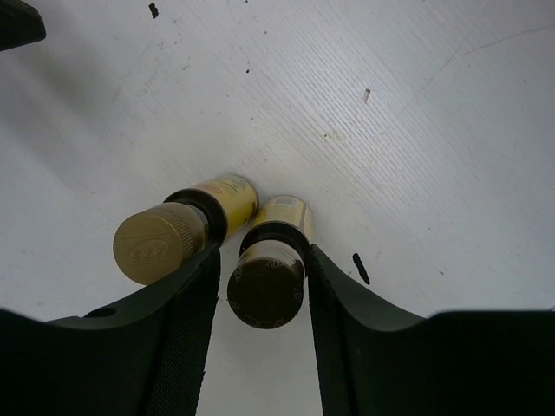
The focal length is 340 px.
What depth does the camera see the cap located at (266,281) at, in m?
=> Around 0.12 meters
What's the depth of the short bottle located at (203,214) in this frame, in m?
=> Around 0.16 meters
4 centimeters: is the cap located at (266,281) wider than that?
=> Nope
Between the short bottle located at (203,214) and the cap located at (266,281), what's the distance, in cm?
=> Around 5 centimeters
